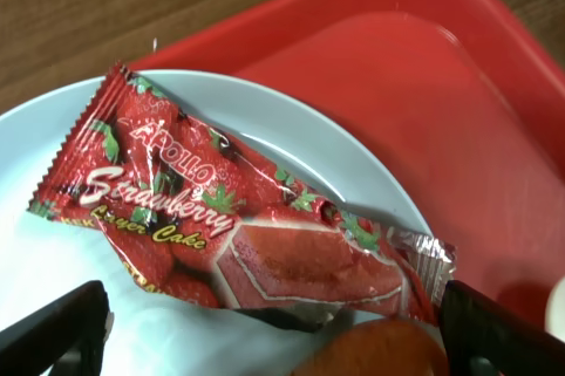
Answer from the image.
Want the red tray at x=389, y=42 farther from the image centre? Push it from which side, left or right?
left
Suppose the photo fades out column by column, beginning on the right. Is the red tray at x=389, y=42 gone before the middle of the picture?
yes
